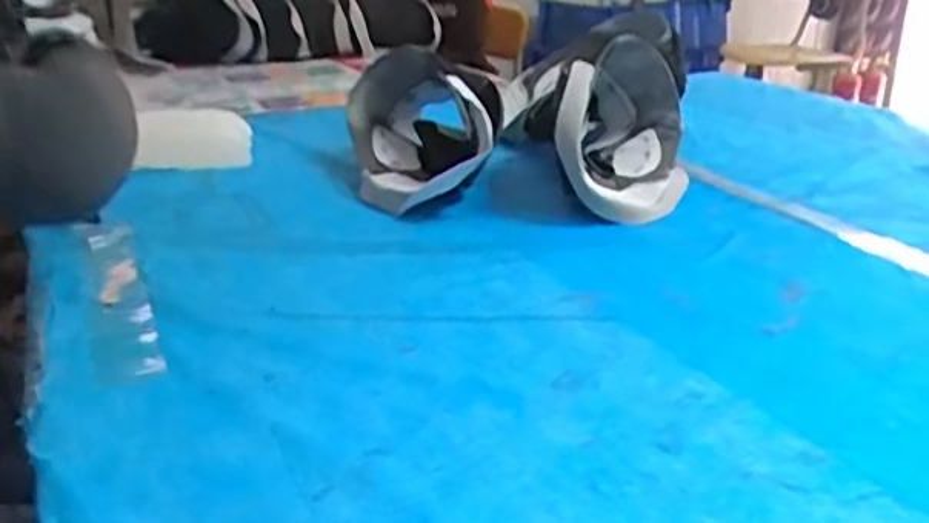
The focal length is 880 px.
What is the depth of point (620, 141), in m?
0.928
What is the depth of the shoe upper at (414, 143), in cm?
103.9
